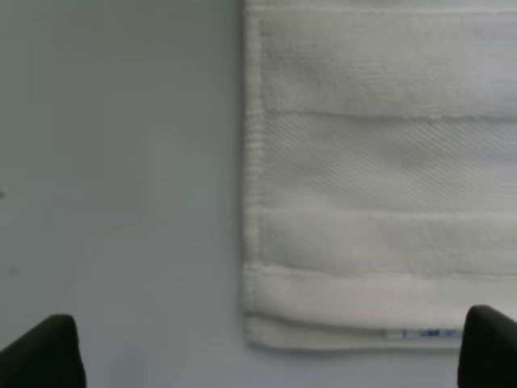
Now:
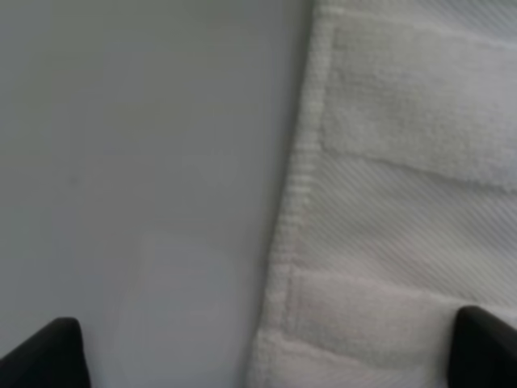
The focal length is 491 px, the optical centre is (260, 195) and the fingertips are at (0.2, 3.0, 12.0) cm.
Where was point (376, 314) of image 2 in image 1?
[328, 232]
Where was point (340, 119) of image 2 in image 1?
[274, 86]
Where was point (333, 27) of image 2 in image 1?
[258, 20]
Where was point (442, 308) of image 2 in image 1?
[379, 221]
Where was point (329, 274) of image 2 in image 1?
[287, 208]
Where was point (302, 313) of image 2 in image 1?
[272, 241]
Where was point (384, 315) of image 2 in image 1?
[334, 233]
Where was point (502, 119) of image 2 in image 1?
[389, 65]
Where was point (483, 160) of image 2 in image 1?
[381, 98]
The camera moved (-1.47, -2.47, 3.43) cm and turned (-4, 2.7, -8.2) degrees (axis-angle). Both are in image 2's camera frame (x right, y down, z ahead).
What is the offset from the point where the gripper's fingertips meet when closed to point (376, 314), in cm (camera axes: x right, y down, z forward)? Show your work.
In image 1: (328, 232)
Lens distortion: small
With the camera's turn undone = (328, 232) rotated by (4, -2.7, 8.2) degrees = (301, 205)
Disparity in y = 205 − 314 = -109 px
Pixels from centre = 205 − 195 = 10 px
Depth = (focal length × move down − pixels from centre × move ahead) / disparity = (491 × (-2.47) − 10 × 3.43) / (-109) = (-1212.77 − 34.3) / (-109) = -1247.07 / (-109) = 11.4 cm
Right of the camera = (x − centre x) × depth / focal length = (376 − 260) × 11.4 / 491 = 2.7 cm
Down from the camera = (y − centre y) × depth / focal length = (314 − 195) × 11.4 / 491 = 2.8 cm
From the fingertips = (right, down, depth) − fingertips = (2.7, 2.8, 11.4) − (0.2, 3.0, 12.0) = (2.5, -0.2, -0.6) cm
If I closed now, would that point be between the fingertips? maybe
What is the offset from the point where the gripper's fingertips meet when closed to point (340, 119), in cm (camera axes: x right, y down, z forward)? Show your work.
In image 1: (274, 86)
Lens distortion: small
With the camera's turn undone = (274, 86) rotated by (4, -2.7, 8.2) degrees = (269, 51)
Disparity in x = 269 − 340 = -71 px
Pixels from centre = 269 − 260 = 9 px
Depth = (focal length × move right − pixels from centre × move ahead) / disparity = (491 × (-1.47) − 9 × 3.43) / (-71) = (-721.77 − 30.87) / (-71) = -752.64 / (-71) = 10.6 cm
Right of the camera = (x − centre x) × depth / focal length = (340 − 260) × 10.6 / 491 = 1.7 cm
Down from the camera = (y − centre y) × depth / focal length = (119 − 195) × 10.6 / 491 = -1.6 cm
From the fingertips = (right, down, depth) − fingertips = (1.7, -1.6, 10.6) − (0.2, 3.0, 12.0) = (1.5, -4.6, -1.4) cm
If I closed now, would that point be between the fingertips? no
